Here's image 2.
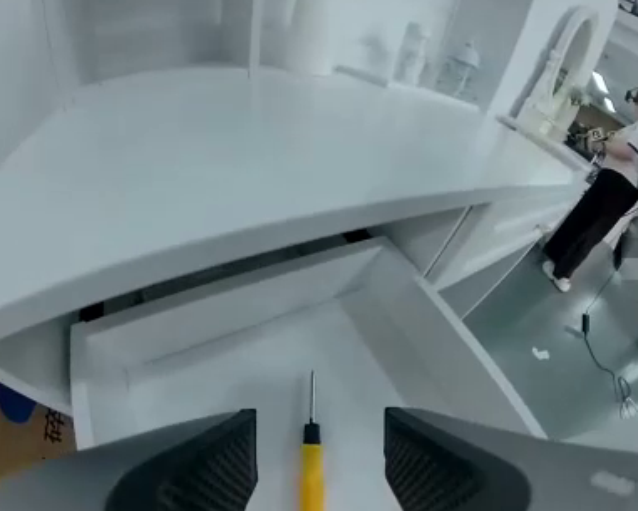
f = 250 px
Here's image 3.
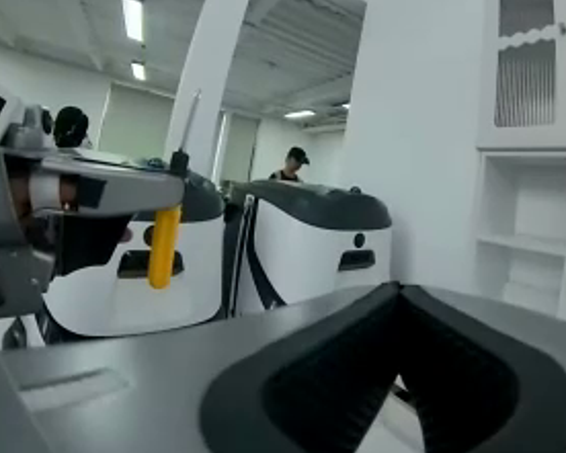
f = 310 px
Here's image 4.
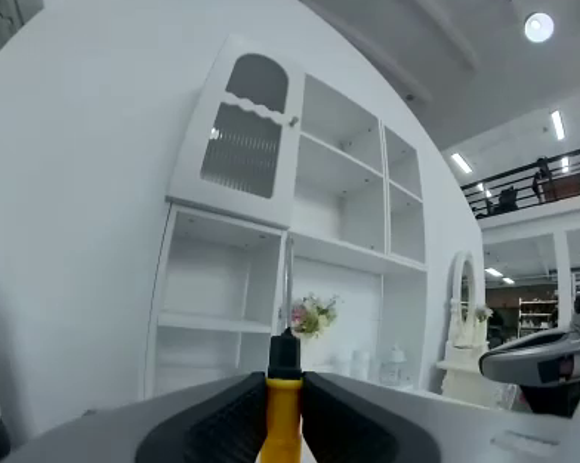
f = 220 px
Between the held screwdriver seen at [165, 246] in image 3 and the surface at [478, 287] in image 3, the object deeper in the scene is the surface at [478, 287] in image 3.
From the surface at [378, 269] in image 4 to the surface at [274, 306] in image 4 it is 611 millimeters.
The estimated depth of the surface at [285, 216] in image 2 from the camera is 123 millimeters.
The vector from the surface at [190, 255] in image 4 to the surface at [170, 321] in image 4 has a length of 301 millimeters.
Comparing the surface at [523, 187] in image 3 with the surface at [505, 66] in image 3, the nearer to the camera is the surface at [505, 66] in image 3.
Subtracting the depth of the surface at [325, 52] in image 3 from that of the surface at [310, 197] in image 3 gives -2168 millimeters.
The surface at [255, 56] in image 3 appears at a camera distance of 3869 millimeters.
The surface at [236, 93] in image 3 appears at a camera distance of 5772 millimeters.
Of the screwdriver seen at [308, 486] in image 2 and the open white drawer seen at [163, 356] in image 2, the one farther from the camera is the open white drawer.
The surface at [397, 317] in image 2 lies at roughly 307 millimeters from the camera.
